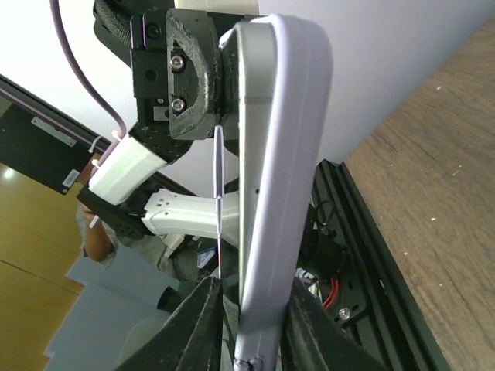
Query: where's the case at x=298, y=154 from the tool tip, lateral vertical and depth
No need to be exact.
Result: Right 0.01 m / up 0.05 m / back 0.01 m.
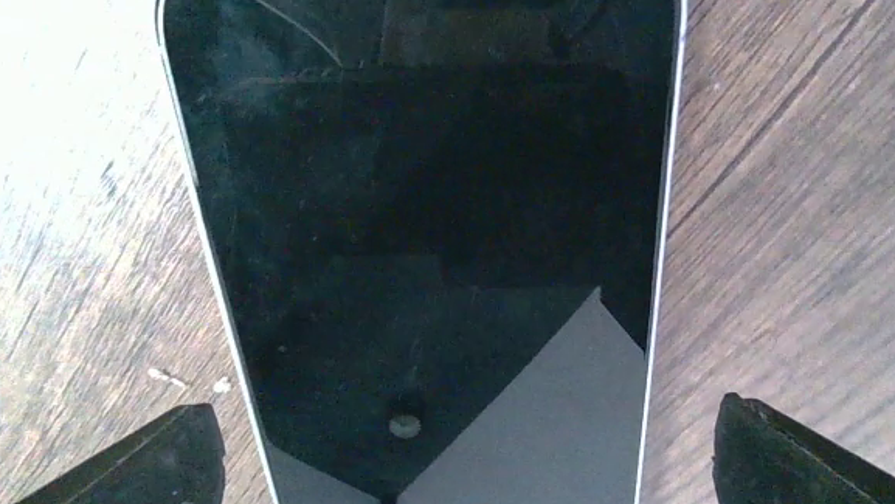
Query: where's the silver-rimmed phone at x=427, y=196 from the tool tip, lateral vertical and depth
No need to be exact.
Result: Left 0.01 m / up 0.04 m / forward 0.01 m.
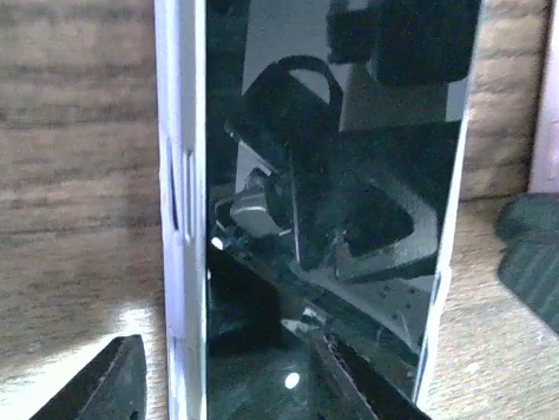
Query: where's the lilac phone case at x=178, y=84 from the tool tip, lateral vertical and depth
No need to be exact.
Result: Left 0.01 m / up 0.05 m / forward 0.02 m.
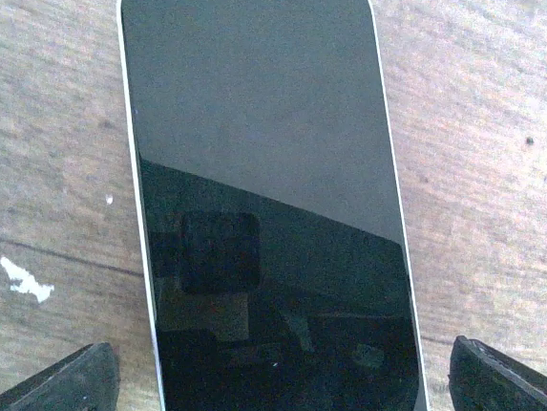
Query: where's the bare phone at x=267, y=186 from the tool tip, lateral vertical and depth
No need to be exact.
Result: Left 0.00 m / up 0.04 m / forward 0.02 m.
